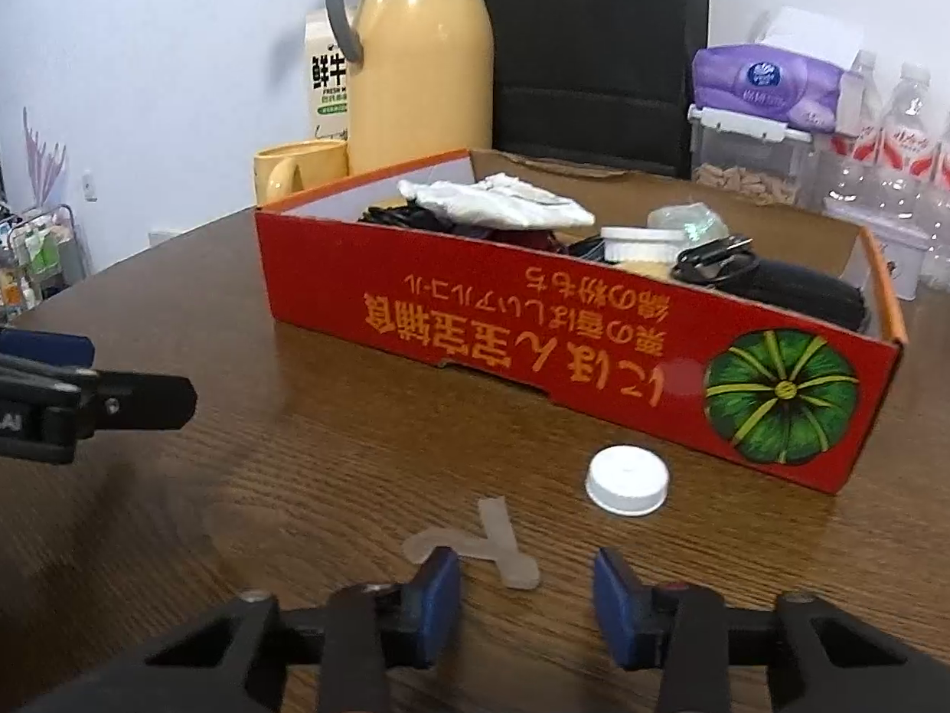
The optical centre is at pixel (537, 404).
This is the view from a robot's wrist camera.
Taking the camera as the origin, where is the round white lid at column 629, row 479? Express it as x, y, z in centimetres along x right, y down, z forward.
3.7, 1.9, 20.4

